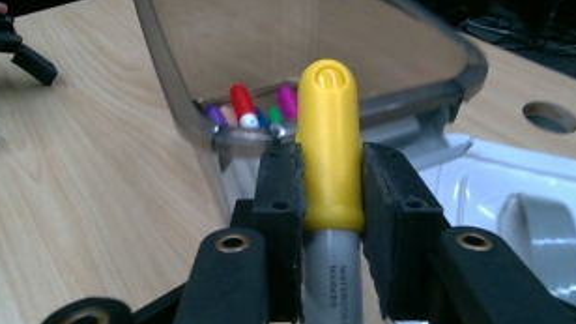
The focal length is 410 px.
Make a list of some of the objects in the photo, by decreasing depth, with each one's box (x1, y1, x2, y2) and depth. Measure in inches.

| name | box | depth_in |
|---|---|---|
| green marker | [267, 105, 284, 124] | 13.6 |
| purple marker | [277, 84, 297, 120] | 13.5 |
| red marker | [230, 84, 260, 129] | 12.7 |

